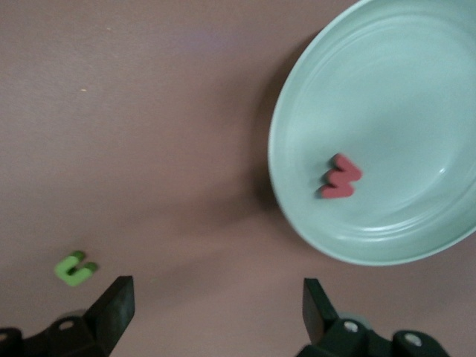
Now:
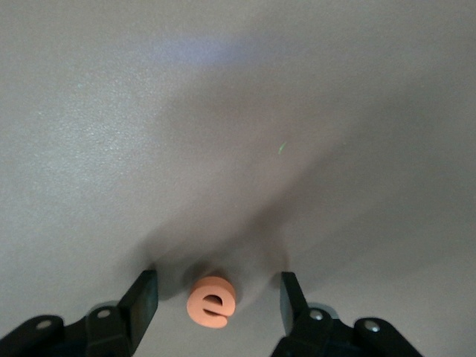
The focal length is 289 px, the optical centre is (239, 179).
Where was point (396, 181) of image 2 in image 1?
[212, 308]
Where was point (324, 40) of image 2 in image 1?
[187, 239]
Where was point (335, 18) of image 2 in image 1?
[194, 231]
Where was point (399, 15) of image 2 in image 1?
[227, 237]
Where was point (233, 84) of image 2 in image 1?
[133, 246]
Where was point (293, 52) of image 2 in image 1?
[169, 240]
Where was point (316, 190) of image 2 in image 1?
[168, 304]
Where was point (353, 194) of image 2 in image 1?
[188, 309]
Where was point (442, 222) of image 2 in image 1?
[233, 332]
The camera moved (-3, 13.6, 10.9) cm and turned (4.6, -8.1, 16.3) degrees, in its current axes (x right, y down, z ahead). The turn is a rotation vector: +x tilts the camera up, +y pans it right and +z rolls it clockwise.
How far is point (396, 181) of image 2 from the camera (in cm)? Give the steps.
Match in image 1: (212, 308)
Lens distortion: small
Without the rotation = (212, 308) rotated by (-4.6, 8.1, -16.3) degrees = (295, 334)
Parallax in y = 334 - 181 = 153 px
Pixels from centre = 334 - 179 = 155 px
Depth = (focal length × move down - pixels from centre × move ahead) / parallax = (289 × 13.6 - 155 × 10.9) / 153 = (3930.4 - 1689.5) / 153 = 2240.9 / 153 = 14.6 cm
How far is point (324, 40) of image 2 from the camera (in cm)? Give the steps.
Match in image 1: (187, 239)
Lens distortion: small
Without the rotation = (187, 239) rotated by (-4.6, 8.1, -16.3) degrees = (250, 269)
Parallax in y = 269 - 40 = 229 px
Pixels from centre = 269 - 179 = 90 px
Depth = (focal length × move down - pixels from centre × move ahead) / parallax = (289 × 13.6 - 90 × 10.9) / 229 = (3930.4 - 981) / 229 = 2949.4 / 229 = 12.9 cm
